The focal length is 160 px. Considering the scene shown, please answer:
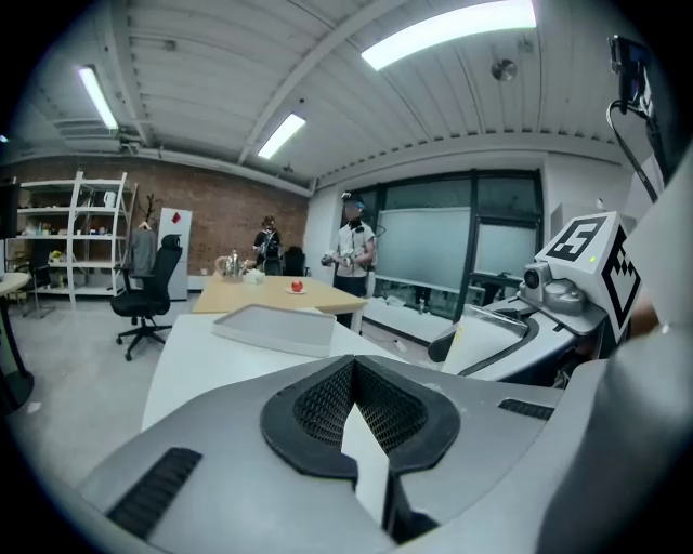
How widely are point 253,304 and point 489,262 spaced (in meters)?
2.527

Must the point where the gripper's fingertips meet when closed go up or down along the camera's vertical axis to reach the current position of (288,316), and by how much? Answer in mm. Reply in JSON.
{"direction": "down", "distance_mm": 113}

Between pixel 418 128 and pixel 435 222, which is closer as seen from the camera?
pixel 418 128

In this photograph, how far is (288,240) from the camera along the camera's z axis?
12.770 ft

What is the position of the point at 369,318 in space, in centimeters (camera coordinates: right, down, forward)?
(31.2, 75.8, 277.3)

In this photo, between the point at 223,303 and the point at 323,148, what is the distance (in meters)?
2.924

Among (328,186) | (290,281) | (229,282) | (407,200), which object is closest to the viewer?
(229,282)

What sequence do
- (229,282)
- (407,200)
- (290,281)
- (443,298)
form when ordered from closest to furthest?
(229,282) < (290,281) < (443,298) < (407,200)

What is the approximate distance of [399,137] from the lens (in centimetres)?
191.5

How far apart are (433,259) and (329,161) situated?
8.705 feet

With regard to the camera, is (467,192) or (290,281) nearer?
(290,281)

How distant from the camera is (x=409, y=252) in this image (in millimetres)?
2604

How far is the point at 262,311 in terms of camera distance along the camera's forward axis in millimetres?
619

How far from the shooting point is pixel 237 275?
1100 millimetres

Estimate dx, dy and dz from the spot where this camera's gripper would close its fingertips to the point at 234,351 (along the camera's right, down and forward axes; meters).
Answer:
(-0.316, 0.147, 0.245)

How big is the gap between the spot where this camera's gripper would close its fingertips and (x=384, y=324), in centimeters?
262.7

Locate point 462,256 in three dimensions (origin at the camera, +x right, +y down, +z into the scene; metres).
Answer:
(1.564, -0.254, 2.051)

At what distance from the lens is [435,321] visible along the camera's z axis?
2.063m

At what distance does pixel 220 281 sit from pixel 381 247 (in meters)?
2.535

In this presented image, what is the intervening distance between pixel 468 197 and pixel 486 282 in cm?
127.2

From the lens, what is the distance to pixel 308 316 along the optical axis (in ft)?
2.132

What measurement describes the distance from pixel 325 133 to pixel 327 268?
254.9 centimetres

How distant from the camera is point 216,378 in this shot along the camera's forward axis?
25.1 cm

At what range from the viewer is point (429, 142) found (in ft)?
6.057

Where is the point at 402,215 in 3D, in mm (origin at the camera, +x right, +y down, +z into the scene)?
(873, -1025, 2683)

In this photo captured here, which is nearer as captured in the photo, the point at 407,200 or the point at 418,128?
the point at 418,128

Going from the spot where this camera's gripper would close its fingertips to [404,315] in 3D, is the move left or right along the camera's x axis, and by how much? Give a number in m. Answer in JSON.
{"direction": "right", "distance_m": 0.784}
